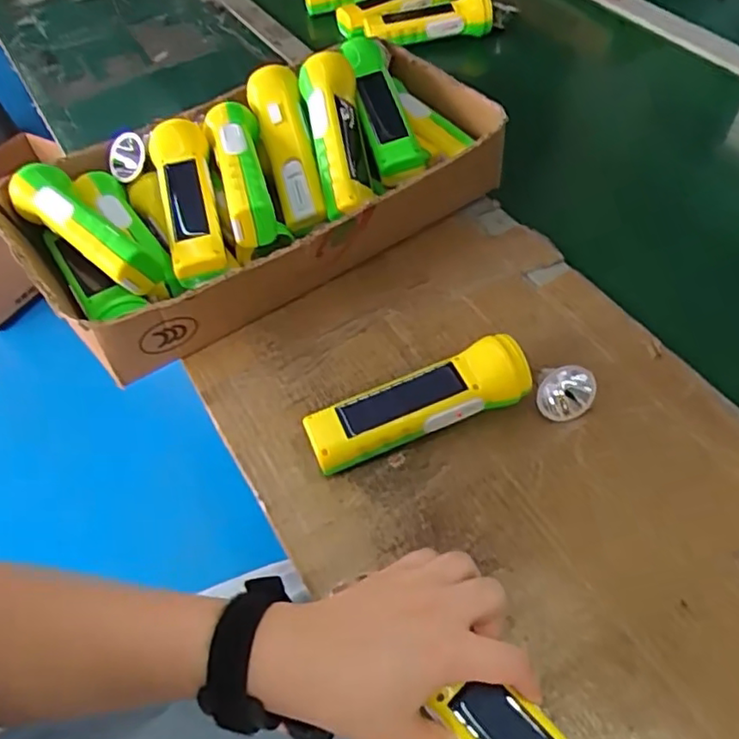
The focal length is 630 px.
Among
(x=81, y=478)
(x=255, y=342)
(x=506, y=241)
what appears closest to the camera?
(x=255, y=342)

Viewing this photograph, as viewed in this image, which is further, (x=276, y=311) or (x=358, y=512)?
(x=276, y=311)

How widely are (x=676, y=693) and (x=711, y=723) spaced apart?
21mm

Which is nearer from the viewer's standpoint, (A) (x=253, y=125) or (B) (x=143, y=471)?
(A) (x=253, y=125)

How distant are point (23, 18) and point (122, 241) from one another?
2.120 feet

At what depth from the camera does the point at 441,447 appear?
46.5cm

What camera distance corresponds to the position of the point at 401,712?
30.8 centimetres

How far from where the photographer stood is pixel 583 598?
1.326 ft

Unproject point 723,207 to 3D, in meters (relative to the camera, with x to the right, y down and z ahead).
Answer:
(0.549, -0.251, 0.983)

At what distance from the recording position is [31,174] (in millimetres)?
527

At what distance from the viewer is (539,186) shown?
1.048m

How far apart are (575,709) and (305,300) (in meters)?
0.364

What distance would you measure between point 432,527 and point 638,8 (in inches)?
33.11

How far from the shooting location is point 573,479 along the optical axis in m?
0.453

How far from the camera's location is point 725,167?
0.955 meters

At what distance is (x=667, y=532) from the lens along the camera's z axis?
429mm

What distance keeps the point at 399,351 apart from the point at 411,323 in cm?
2.9

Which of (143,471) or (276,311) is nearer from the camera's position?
(276,311)

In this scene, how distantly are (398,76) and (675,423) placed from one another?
0.449 m

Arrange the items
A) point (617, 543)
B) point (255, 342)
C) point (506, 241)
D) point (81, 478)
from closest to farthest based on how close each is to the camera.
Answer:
point (617, 543), point (255, 342), point (506, 241), point (81, 478)

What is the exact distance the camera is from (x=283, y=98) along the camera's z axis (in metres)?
0.576

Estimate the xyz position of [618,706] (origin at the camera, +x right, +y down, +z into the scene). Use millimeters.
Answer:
(141, 191, 365)

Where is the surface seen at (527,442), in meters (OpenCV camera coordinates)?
(0.115, 0.054, 0.466)
